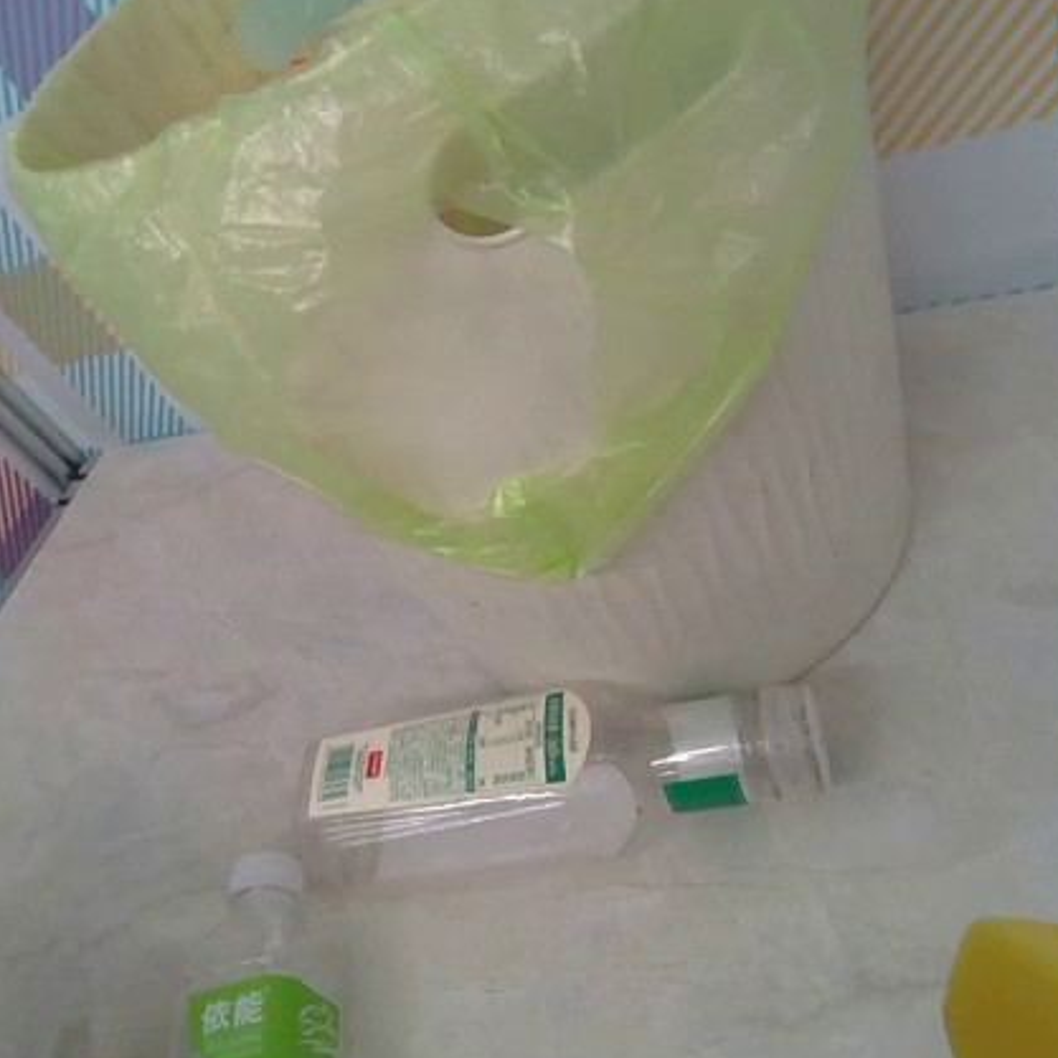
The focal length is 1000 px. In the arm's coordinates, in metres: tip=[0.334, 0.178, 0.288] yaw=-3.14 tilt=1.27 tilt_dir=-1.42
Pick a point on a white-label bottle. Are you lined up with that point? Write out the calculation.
White-label bottle: at (457, 754)
Spot straight below the gripper: below the picture
Offset right in the picture ≈ -0.094 m
Offset up in the picture ≈ 0.186 m
Picture right, in the arm's axes = (cos(yaw), sin(yaw)) = (cos(-3.14), sin(-3.14)) = (-1.000, -0.002)
Picture up, in the arm's axes = (-sin(yaw), cos(yaw)) = (0.002, -1.000)
Move = offset right × picture right + offset up × picture up = -0.094 × (-1.000, -0.002) + 0.186 × (0.002, -1.000) = (0.094, -0.186) m
New position = tip + move = (0.334, 0.178) + (0.094, -0.186) = (0.428, -0.008) m
Distance to move = √(0.094² + (-0.186)²) = 0.208 m
Lined up (within 0.02 m)? 0.208 ≥ 0.02, so no
